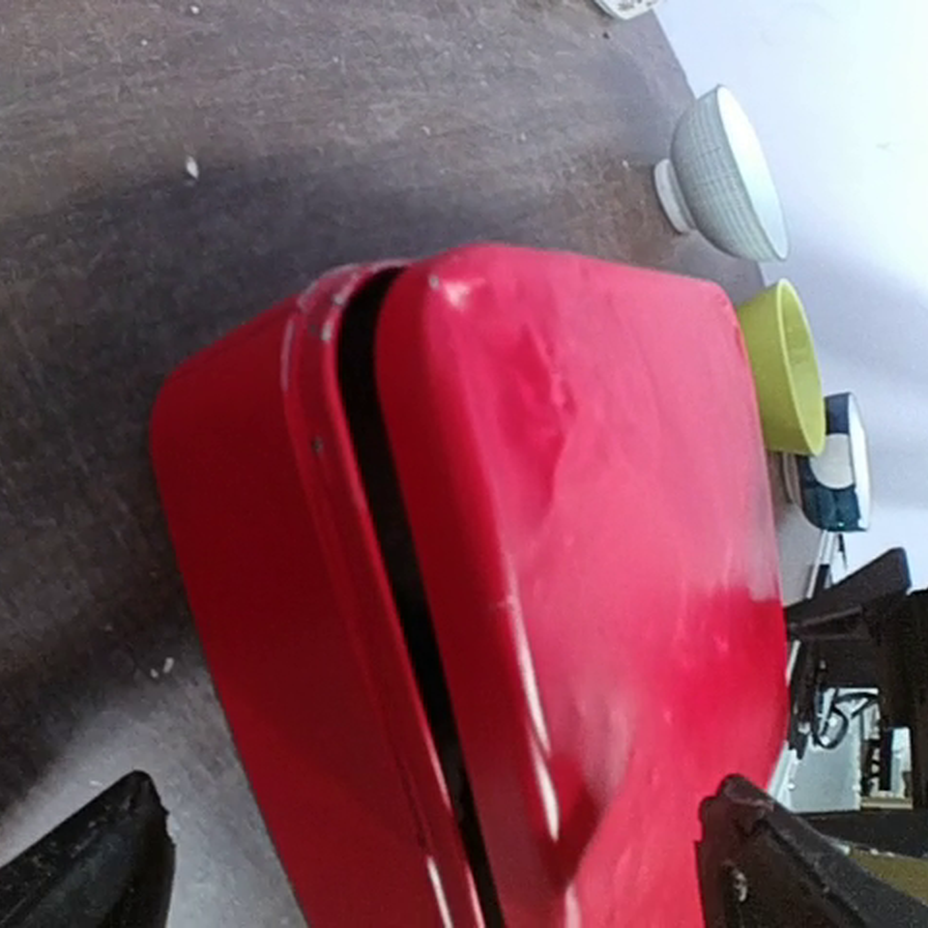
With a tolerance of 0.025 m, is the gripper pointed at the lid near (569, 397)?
no

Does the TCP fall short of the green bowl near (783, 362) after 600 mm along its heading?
no

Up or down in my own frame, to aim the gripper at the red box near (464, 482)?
up

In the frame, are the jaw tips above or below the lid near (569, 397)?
below

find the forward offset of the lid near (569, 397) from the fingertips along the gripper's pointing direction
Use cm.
3.7 cm

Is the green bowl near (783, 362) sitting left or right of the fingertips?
right

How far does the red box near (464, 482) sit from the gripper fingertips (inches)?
2.1 in

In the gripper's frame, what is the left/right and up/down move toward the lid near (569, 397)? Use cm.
2.1 cm to the right, 5.7 cm up

